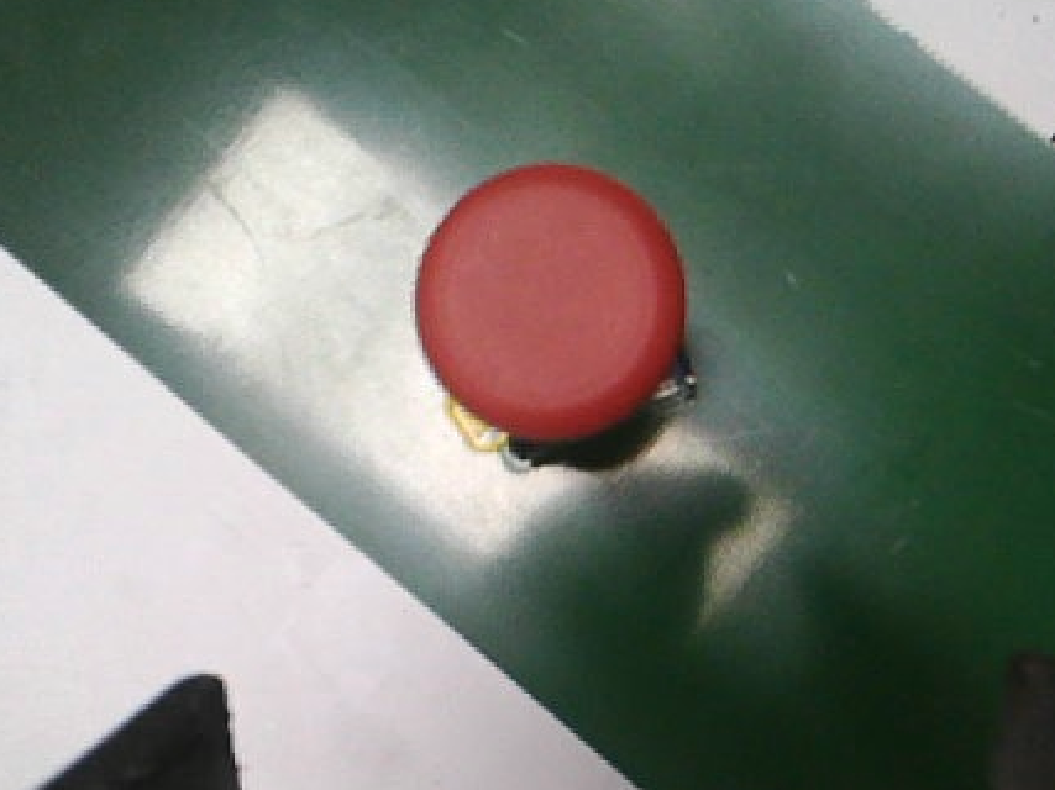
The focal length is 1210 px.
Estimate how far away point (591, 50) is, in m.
0.247
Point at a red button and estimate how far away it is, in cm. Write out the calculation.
Position in the image: (549, 297)
Edge pixels: (552, 166), (552, 440)
Span in the image = 440 - 166 = 274 px
Actual span ≈ 3.4 cm
Distance from the camera = focal length × actual span / span in the image = 1210 × 3.4 / 274 = 15.0 cm
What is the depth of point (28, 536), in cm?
31.6
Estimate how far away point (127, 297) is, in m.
0.247
